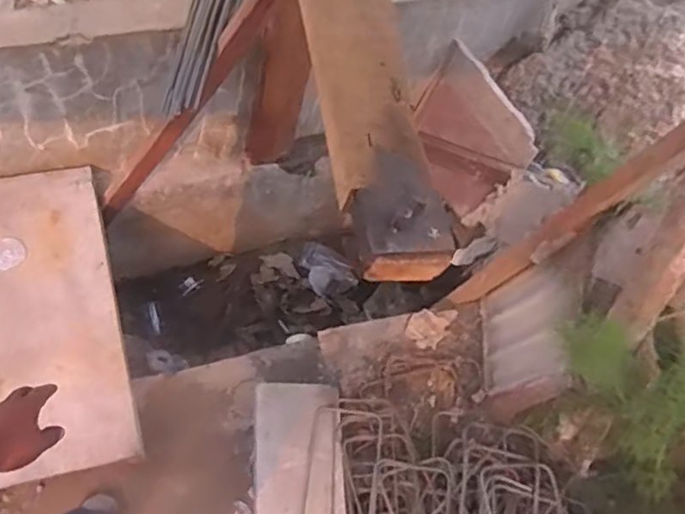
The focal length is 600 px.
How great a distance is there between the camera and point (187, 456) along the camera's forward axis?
1.404 m

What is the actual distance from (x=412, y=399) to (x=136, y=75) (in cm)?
106.3

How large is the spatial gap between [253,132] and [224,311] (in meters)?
0.709

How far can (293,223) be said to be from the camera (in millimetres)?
2064

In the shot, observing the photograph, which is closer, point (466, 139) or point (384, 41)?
point (384, 41)

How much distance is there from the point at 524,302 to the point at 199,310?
1.142 m

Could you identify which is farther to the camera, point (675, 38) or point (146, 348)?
point (146, 348)

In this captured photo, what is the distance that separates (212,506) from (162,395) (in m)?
0.300

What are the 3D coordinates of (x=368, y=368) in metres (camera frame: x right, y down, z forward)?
(0.057, 0.284, 1.543)

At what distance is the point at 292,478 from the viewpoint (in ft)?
4.308

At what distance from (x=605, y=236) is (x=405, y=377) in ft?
1.956

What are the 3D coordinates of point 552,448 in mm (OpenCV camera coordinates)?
(428, 408, 1353)

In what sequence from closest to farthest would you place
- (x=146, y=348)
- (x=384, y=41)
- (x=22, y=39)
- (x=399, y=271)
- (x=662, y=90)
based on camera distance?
(x=399, y=271), (x=384, y=41), (x=22, y=39), (x=662, y=90), (x=146, y=348)

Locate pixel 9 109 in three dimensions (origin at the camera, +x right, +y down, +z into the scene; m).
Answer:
(-0.832, -0.375, 1.386)

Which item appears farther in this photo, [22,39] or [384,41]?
[22,39]

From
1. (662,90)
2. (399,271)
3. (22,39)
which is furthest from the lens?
(662,90)

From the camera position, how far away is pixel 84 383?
1339 mm

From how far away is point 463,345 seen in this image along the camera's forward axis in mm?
1638

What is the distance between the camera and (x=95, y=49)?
1330 mm

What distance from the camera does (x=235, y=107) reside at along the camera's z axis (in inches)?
65.52

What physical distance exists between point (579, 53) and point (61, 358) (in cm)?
148.1

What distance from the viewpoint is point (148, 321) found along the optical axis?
2087 mm

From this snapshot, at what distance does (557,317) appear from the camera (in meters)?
1.383
